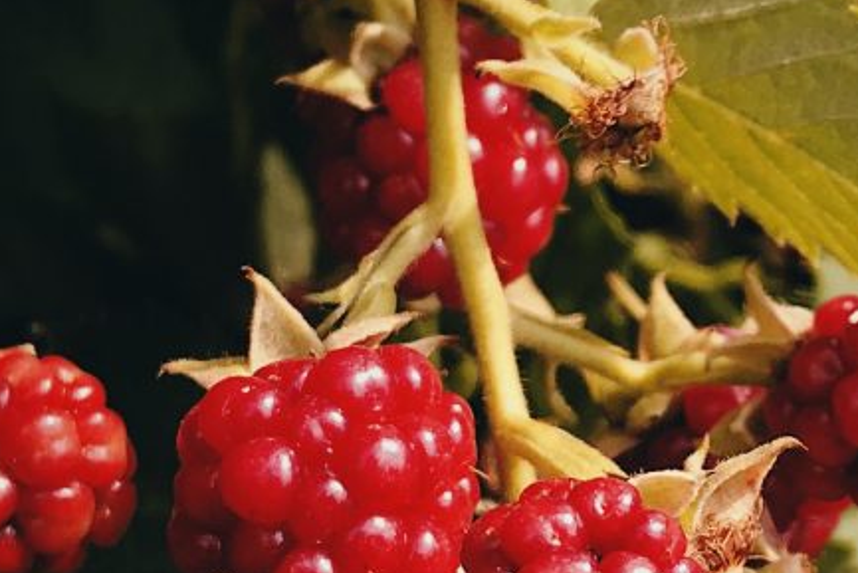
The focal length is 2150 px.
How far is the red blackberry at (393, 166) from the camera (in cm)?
15.4
